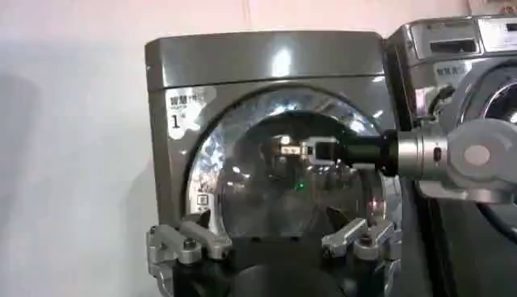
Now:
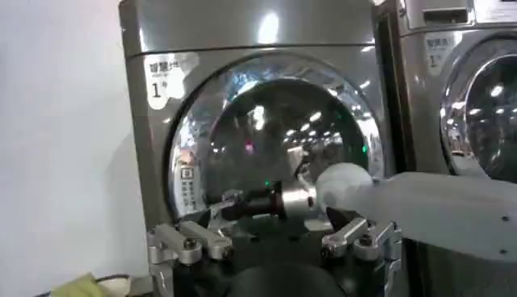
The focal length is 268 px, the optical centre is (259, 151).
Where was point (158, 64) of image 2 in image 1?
[178, 98]
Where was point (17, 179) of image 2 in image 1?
[42, 207]
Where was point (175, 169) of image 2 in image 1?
[192, 195]
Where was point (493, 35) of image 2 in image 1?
[503, 62]
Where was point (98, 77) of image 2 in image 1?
[122, 110]
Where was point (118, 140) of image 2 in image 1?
[136, 172]
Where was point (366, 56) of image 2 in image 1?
[376, 87]
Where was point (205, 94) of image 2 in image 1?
[222, 124]
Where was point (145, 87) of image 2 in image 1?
[166, 119]
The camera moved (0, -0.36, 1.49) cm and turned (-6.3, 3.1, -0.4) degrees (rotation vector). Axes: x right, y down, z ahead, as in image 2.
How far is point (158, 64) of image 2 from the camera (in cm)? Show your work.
In image 1: (178, 98)
Lens distortion: small
Corrected for the turn = (178, 98) rotated by (6.3, -3.1, 0.4) degrees = (160, 65)
Parallax in x = 160 - 158 = 2 px, too small to triangulate
Depth by eye: about 59.2 cm
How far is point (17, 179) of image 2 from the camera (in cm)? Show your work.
In image 1: (42, 207)
Lens distortion: small
Corrected for the turn = (42, 207) rotated by (6.3, -3.1, 0.4) degrees = (21, 177)
Parallax in x = 21 - 17 = 4 px, too small to triangulate
Depth by eye: about 112.2 cm
